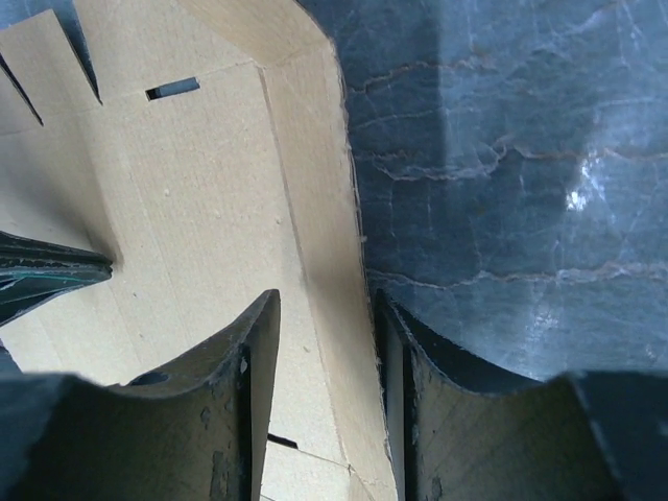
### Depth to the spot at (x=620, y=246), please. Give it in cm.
11.7 cm

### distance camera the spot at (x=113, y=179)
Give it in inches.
7.6 in

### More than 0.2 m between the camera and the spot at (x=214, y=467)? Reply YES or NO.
NO

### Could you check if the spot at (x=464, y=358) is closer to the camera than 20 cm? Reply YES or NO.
YES

